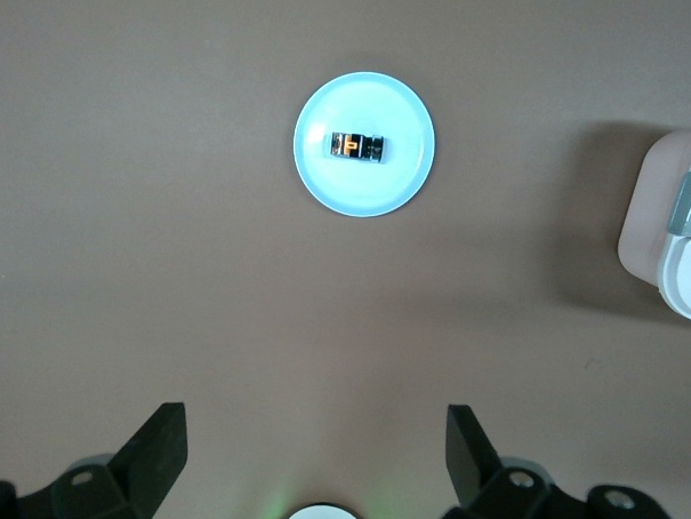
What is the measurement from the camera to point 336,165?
23.53 inches

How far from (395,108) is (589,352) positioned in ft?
1.469

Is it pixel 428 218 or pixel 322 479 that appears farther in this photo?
pixel 322 479

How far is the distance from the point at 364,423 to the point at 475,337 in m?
0.215

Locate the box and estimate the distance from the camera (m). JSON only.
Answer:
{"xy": [665, 229], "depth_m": 0.489}

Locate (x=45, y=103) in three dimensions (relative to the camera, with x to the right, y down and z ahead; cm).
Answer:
(-41.5, -21.5, 60.5)

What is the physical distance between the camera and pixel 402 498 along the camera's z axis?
0.706m

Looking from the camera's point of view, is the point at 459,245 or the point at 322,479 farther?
the point at 322,479

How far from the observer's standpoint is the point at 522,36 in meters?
0.563

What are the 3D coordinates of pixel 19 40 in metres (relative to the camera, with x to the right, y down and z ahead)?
(-0.437, -0.294, 0.590)

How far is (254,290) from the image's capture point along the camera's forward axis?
0.646m

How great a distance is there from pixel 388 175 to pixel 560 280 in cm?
28.5

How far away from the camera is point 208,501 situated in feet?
2.373

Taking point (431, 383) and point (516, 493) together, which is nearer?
point (516, 493)

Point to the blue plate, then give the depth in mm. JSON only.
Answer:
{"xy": [403, 172], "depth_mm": 595}

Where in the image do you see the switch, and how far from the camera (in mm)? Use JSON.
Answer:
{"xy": [358, 145], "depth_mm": 565}

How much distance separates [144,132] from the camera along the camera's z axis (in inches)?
23.92

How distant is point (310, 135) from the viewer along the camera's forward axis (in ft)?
1.927

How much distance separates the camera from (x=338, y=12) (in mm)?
567

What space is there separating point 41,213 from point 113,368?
10.01 inches
